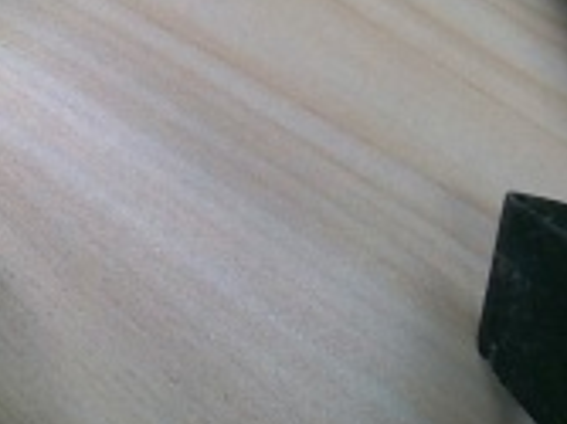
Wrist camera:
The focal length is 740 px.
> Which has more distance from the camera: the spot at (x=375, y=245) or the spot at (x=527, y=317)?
spot at (x=375, y=245)
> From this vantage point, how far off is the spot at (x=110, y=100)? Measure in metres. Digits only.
0.119
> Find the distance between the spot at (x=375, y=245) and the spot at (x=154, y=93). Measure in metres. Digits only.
0.043
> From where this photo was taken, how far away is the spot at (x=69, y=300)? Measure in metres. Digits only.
0.104
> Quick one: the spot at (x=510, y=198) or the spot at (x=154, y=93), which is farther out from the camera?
spot at (x=154, y=93)
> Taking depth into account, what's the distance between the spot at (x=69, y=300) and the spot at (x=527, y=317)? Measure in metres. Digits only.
0.058
